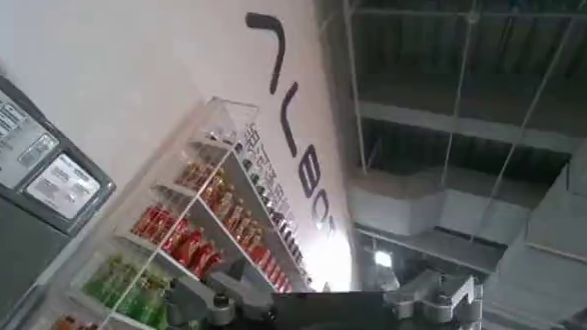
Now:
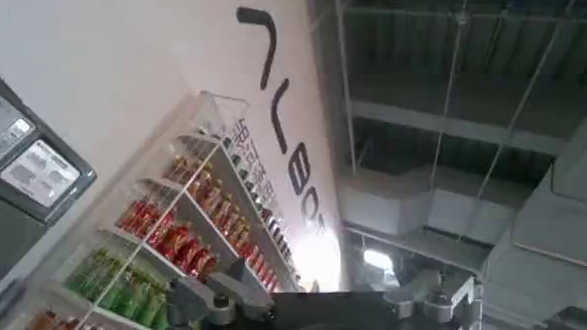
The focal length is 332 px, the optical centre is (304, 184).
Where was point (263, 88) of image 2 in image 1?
[272, 92]
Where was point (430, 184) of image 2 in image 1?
[442, 185]
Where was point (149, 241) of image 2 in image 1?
[163, 247]
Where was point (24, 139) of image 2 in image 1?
[48, 154]
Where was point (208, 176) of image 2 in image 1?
[220, 182]
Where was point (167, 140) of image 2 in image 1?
[179, 147]
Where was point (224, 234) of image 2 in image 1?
[236, 238]
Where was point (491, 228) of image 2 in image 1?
[505, 228]
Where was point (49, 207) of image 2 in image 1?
[72, 218]
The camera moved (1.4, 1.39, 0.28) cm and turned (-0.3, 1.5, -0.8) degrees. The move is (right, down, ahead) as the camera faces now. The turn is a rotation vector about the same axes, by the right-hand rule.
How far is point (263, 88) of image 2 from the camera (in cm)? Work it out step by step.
In image 1: (272, 92)
Lens distortion: small
Corrected for the turn = (272, 92) rotated by (0.3, -1.5, 0.8) degrees = (264, 89)
Shift in x = 264 - 263 = 1 px, too small to triangulate
Depth by eye ~ 266.1 cm
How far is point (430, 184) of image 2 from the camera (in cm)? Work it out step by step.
In image 1: (442, 185)
Lens distortion: small
Corrected for the turn = (442, 185) rotated by (0.3, -1.5, 0.8) degrees = (432, 185)
Shift in x = 432 - 430 = 2 px, too small to triangulate
Depth by eye ~ 476.9 cm
